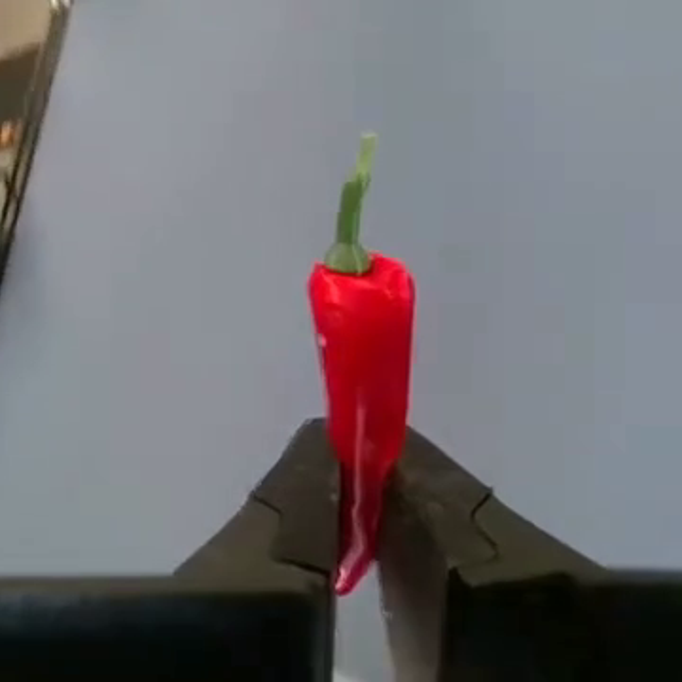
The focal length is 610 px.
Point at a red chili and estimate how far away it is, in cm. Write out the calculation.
Position in the image: (362, 360)
Endpoints: (320, 367), (412, 359)
Apparent span = sqrt((412 - 320)^2 + (367 - 359)^2) = 92 px
Physical span: about 1.4 cm
Distance from the camera = focal length * physical span / apparent span = 610 * 1.4 / 92 = 9.3 cm
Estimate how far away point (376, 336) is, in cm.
8.8
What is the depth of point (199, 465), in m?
0.314
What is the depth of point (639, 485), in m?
0.236
